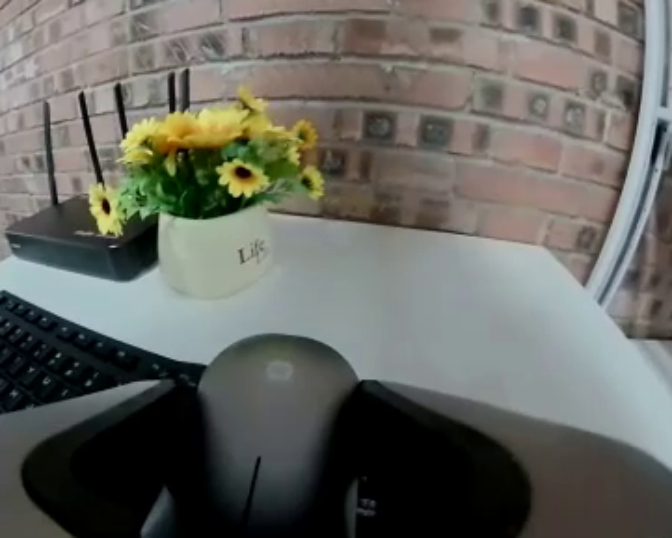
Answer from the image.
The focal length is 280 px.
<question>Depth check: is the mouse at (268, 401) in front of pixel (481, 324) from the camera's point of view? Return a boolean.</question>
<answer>True</answer>
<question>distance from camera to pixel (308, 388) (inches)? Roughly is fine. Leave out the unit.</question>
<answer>4</answer>
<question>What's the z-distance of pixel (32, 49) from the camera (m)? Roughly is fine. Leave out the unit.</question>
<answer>0.28</answer>
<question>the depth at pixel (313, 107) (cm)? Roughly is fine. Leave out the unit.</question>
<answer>37</answer>
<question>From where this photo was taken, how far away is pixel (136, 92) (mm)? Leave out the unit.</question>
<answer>358</answer>
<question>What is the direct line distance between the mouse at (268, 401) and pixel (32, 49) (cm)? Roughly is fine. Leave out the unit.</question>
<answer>86</answer>
